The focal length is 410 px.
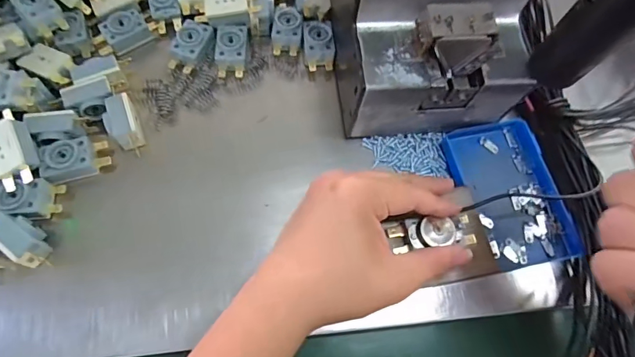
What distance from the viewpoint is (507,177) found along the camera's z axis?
1.112 feet

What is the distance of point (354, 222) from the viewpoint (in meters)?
0.24

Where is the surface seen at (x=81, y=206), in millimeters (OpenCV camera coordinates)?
(-182, 22, 308)

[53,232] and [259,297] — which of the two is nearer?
[259,297]

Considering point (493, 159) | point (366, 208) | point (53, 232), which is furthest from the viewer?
point (493, 159)

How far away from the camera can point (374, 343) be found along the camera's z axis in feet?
1.00

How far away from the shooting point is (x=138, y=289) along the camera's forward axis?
28.9 centimetres

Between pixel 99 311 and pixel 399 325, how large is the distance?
21.4 cm

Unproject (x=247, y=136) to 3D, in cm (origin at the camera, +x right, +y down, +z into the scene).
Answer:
(-6.3, -3.8, 36.2)

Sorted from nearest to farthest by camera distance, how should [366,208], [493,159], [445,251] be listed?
[366,208], [445,251], [493,159]

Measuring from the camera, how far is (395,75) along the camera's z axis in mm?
275

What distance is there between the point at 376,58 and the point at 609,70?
300 millimetres

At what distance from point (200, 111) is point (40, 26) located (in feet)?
0.47

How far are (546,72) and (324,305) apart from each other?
204 millimetres

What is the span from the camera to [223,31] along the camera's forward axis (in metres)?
0.35

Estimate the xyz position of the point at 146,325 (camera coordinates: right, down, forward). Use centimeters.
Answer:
(-11.8, 10.1, 28.0)

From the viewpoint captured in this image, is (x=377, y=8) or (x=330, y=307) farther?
(x=377, y=8)

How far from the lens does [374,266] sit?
245 millimetres

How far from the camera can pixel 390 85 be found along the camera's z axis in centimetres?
27.3

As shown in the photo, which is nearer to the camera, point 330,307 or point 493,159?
point 330,307

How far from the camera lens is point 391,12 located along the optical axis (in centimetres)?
28.9

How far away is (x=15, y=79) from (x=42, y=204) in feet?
0.31

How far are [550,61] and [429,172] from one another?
0.382 ft
